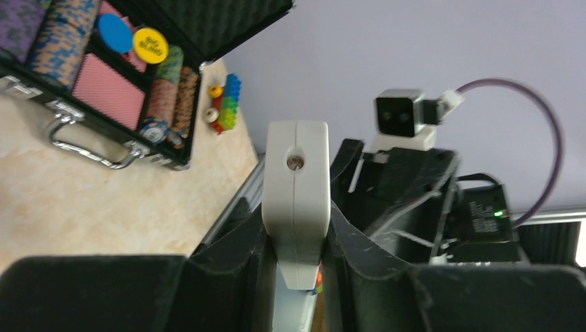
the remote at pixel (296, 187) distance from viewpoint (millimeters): 94
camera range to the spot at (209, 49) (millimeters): 556
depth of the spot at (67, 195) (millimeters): 335
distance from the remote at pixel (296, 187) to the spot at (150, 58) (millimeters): 447
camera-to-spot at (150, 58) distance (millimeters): 445
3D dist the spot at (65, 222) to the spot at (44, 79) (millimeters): 153
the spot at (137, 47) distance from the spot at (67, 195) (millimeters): 229
